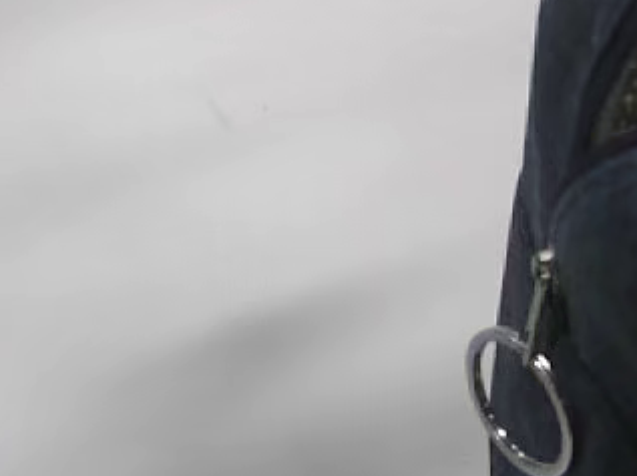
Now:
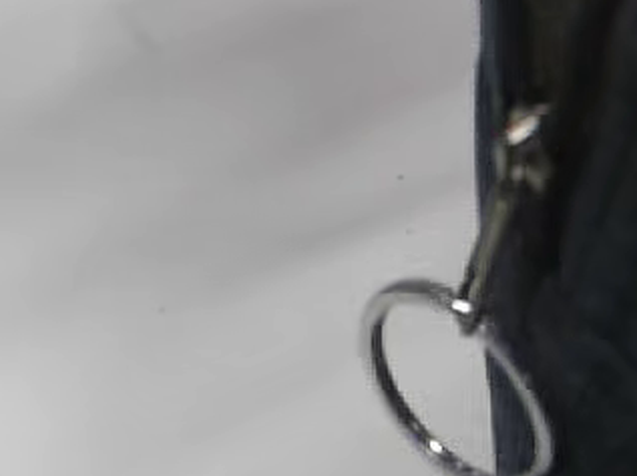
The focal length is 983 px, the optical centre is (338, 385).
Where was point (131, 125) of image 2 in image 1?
[195, 192]
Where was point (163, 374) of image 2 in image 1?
[214, 379]
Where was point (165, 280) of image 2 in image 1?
[218, 311]
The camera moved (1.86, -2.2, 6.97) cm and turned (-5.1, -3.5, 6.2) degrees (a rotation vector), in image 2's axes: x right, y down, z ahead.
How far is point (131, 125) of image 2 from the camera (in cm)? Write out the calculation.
Same point in image 1: (195, 192)
Lens distortion: small
With the camera's turn undone = (195, 192) rotated by (5.1, 3.5, -6.2) degrees = (228, 115)
Shift in x = 228 - 131 = 97 px
Pixels from centre = 228 - 338 = -110 px
Depth = (focal length · move right - pixels from centre · move ahead) / shift = (983 · 1.86 - (-110) · 6.97) / 97 = (1828.38 - (-766.7)) / 97 = 2595.08 / 97 = 26.8 cm
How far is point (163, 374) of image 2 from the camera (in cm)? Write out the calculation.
Same point in image 1: (214, 379)
Lens distortion: small
With the camera's turn undone = (214, 379) rotated by (5.1, 3.5, -6.2) degrees = (270, 302)
Shift in x = 270 - 163 = 107 px
Pixels from centre = 270 - 338 = -68 px
Depth = (focal length · move right - pixels from centre · move ahead) / shift = (983 · 1.86 - (-68) · 6.97) / 107 = (1828.38 - (-473.96)) / 107 = 2302.34 / 107 = 21.5 cm
